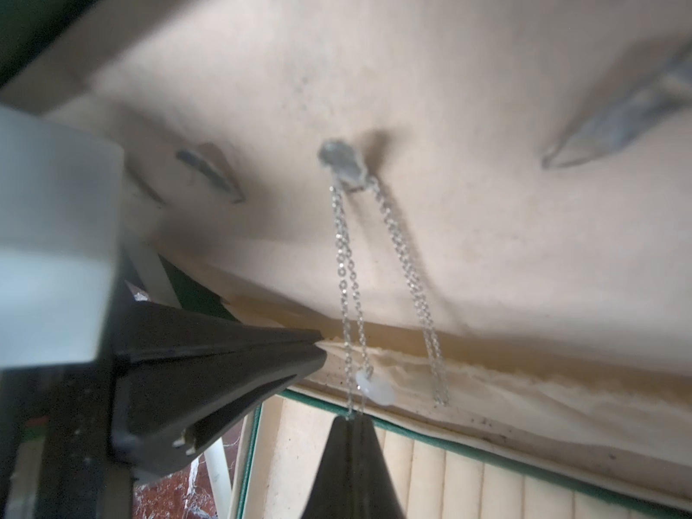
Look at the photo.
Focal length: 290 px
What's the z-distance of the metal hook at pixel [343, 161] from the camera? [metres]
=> about 0.06 metres
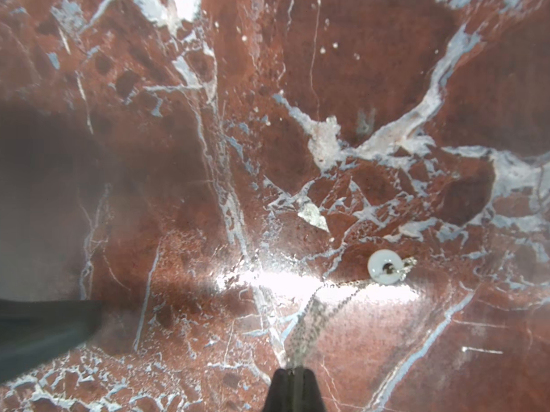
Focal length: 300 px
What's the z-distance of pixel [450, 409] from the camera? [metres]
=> about 0.15 metres
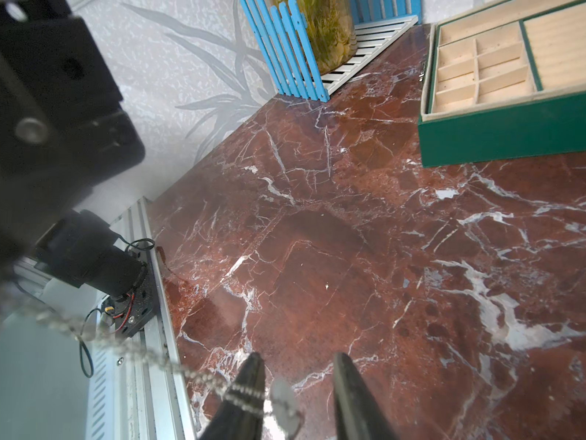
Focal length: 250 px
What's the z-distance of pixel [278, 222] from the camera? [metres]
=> about 0.36 metres
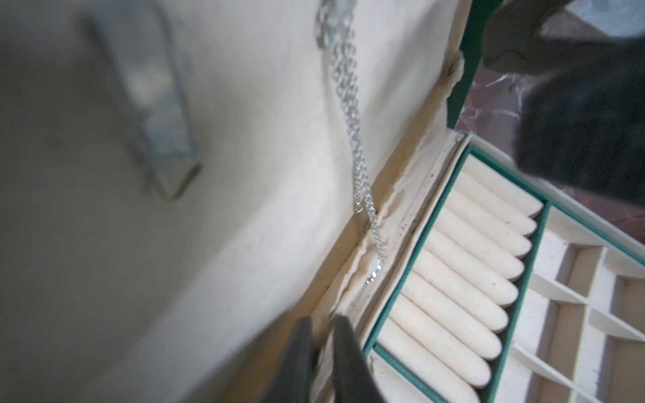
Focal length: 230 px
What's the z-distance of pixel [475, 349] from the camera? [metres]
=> about 0.13 metres
